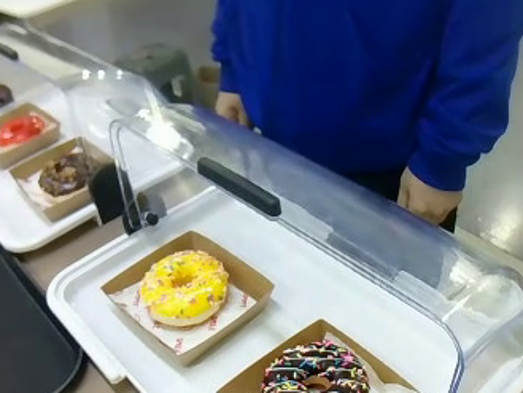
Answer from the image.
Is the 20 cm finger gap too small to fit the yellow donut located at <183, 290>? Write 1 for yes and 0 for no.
0
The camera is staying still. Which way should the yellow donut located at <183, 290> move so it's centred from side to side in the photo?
right
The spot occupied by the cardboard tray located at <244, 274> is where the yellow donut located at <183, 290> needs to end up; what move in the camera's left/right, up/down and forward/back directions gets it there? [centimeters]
6.1 cm to the right, then 1.6 cm up, then 1.8 cm forward
